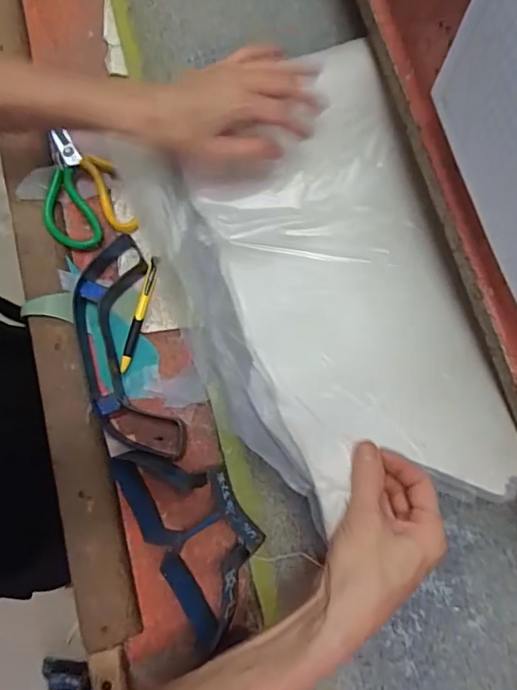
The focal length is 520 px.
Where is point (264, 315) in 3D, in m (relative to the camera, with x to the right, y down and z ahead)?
(0.005, -0.027, 0.495)

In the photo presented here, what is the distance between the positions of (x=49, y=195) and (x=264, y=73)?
276mm

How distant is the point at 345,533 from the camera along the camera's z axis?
1.174 ft

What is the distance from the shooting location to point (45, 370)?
0.536 metres

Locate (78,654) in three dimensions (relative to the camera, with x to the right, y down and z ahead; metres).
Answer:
(-0.462, 0.795, 1.350)

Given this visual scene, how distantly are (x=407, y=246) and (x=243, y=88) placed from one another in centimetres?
22.2

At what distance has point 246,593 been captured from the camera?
1.669 ft

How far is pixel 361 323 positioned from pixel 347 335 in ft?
0.068

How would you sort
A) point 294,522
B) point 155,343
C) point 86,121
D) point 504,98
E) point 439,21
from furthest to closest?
point 155,343, point 294,522, point 86,121, point 439,21, point 504,98

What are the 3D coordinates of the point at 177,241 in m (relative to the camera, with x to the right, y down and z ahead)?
(-0.084, -0.107, 0.545)

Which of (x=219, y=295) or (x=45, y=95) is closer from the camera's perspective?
(x=45, y=95)

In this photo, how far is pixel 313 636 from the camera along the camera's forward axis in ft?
1.126

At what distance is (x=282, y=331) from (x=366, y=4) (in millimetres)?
317

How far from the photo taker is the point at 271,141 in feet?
1.562

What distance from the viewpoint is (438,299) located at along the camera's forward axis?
0.504 meters

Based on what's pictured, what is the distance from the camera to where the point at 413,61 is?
46.0 cm

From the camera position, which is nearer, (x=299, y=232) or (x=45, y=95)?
(x=45, y=95)

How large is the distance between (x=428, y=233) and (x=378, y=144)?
106 millimetres

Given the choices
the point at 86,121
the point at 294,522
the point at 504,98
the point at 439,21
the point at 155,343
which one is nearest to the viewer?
the point at 504,98

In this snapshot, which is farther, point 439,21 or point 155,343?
point 155,343

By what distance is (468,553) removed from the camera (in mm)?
489

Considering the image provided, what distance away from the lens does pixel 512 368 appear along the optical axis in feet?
1.373

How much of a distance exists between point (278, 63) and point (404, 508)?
0.393m
